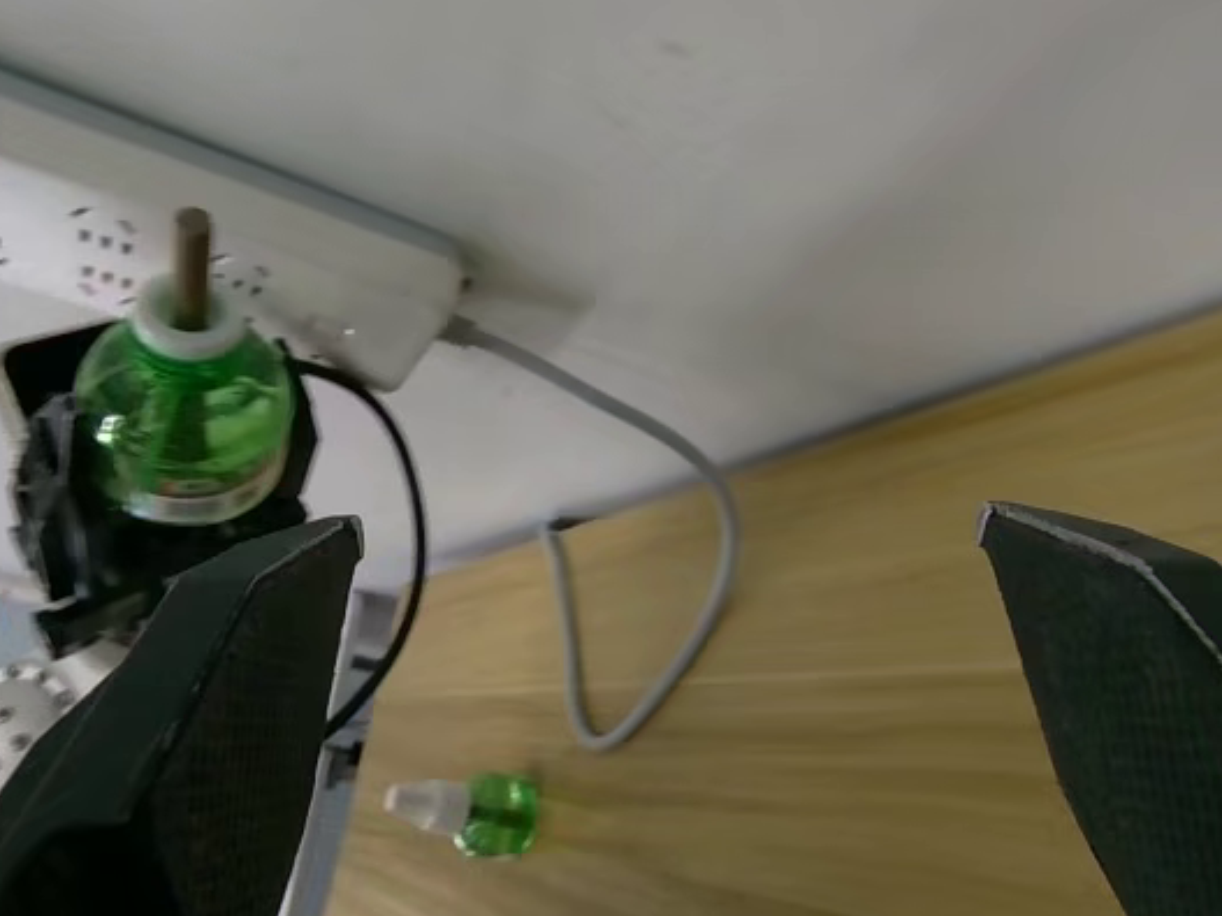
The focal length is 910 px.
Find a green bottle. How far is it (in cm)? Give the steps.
Pixel: (186, 409)
Edges: (100, 336), (270, 491)
Size in the image = sqrt((270 - 100)^2 + (491 - 336)^2) = 230 px
Physical size: about 5.2 cm
Depth = focal length * physical size / size in the image = 910 * 5.2 / 230 = 20.6 cm
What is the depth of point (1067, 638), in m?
0.087
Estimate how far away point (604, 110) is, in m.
0.249
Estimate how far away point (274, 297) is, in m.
0.323
